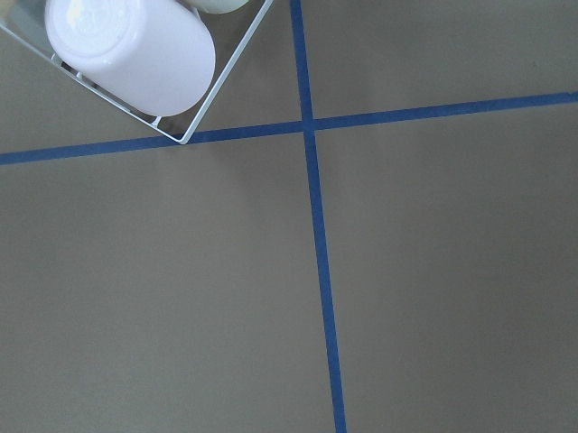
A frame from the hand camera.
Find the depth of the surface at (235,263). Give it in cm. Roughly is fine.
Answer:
38 centimeters
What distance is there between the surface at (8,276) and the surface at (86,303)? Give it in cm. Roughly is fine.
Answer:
8 centimeters
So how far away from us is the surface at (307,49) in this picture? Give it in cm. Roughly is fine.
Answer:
38 centimeters
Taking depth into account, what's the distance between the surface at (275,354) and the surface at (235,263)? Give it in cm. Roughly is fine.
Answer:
9 centimeters
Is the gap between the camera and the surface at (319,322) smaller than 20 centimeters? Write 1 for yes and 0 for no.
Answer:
0
